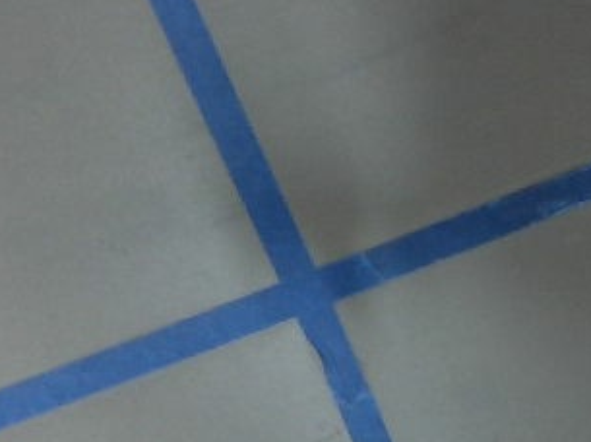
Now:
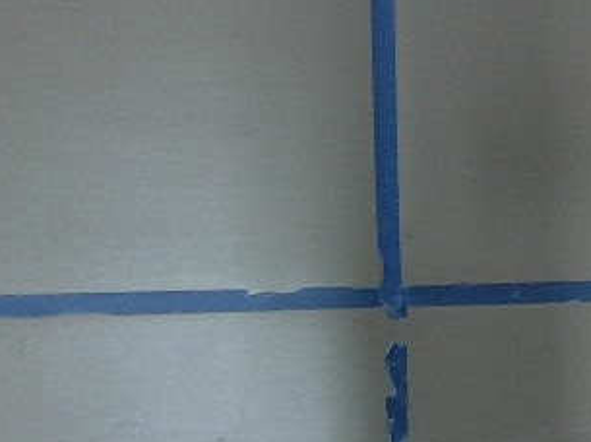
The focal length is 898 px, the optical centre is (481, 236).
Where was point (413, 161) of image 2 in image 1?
out of view
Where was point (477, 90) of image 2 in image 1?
out of view
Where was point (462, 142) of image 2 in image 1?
out of view
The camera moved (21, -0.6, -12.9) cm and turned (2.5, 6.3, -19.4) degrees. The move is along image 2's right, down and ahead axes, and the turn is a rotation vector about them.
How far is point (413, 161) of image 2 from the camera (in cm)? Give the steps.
Match in image 1: out of view, so can't triangulate
Depth by eye ≈ 39.0 cm
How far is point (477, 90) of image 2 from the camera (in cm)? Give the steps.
Match in image 1: out of view, so can't triangulate
Depth by eye ≈ 38.8 cm
